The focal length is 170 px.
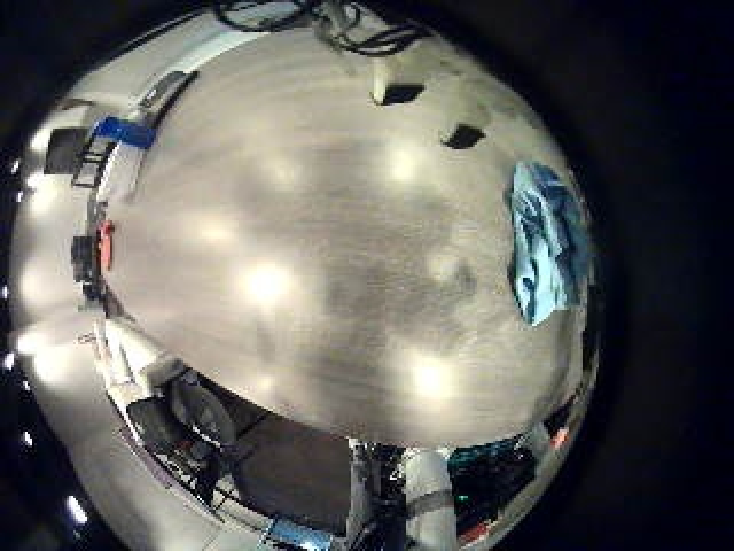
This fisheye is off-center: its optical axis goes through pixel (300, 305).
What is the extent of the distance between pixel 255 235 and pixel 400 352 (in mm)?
220

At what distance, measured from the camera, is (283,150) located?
17.2 cm

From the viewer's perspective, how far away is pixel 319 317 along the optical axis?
19.3cm

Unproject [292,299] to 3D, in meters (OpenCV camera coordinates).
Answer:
(-0.007, -0.007, 0.201)

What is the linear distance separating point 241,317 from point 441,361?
0.842 ft

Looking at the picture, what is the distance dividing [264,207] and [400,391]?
27.9 centimetres

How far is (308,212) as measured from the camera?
0.178m

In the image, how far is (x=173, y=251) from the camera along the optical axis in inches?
10.48

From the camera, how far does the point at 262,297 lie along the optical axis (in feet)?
0.704

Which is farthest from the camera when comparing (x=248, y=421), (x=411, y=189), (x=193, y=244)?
(x=248, y=421)

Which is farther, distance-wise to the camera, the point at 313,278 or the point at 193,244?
the point at 193,244

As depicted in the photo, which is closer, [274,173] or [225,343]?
[274,173]

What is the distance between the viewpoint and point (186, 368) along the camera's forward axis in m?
1.141

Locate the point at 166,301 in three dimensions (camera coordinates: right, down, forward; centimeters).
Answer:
(-27.0, -0.8, 29.6)

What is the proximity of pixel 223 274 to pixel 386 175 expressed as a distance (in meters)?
0.238

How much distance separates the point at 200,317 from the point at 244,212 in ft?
0.591

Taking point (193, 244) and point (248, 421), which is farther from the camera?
point (248, 421)

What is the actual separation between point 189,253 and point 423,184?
33.9cm

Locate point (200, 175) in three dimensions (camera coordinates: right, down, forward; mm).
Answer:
(-167, -222, 222)

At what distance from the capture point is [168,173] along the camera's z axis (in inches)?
9.93

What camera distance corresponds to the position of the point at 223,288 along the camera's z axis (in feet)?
0.769

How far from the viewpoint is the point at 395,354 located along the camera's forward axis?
6.71 inches

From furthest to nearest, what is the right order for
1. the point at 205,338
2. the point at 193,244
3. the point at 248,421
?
the point at 248,421 → the point at 205,338 → the point at 193,244
